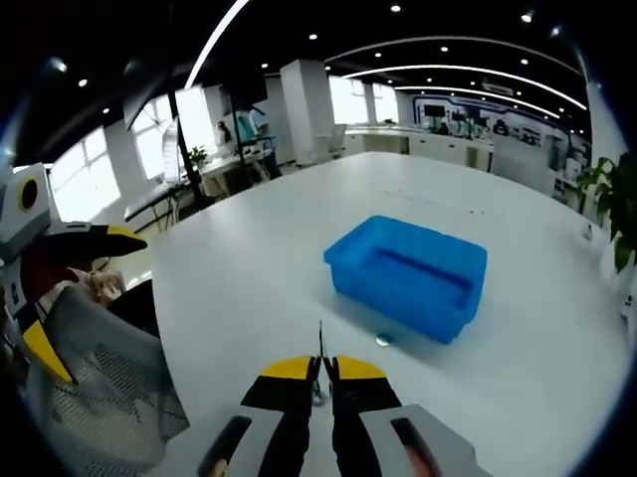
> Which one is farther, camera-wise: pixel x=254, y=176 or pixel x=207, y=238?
pixel x=254, y=176
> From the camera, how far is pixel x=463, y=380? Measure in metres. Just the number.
0.14
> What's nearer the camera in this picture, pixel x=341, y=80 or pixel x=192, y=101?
pixel x=192, y=101
